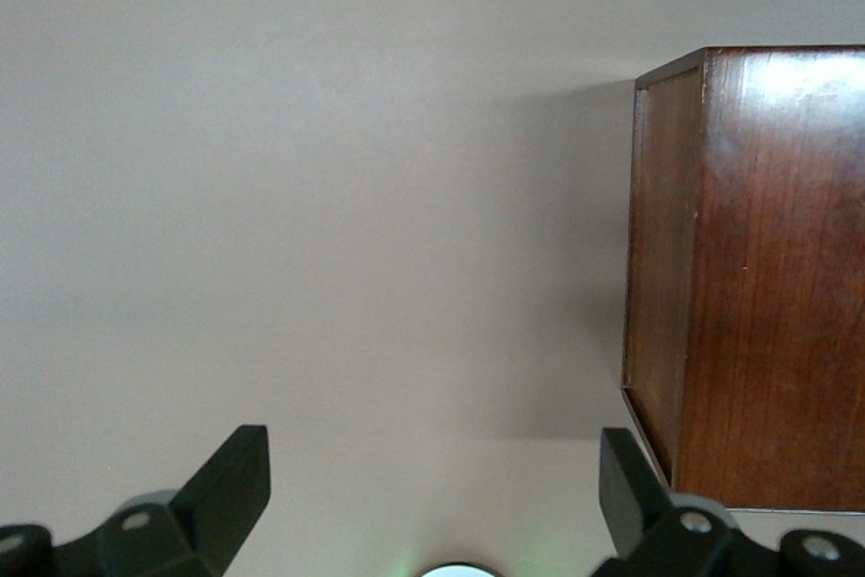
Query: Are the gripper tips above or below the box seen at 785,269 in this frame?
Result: below
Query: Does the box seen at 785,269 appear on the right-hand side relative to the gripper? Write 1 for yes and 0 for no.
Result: 1
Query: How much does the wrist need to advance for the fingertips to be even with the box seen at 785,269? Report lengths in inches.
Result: 9.2
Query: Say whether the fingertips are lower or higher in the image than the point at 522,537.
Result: higher
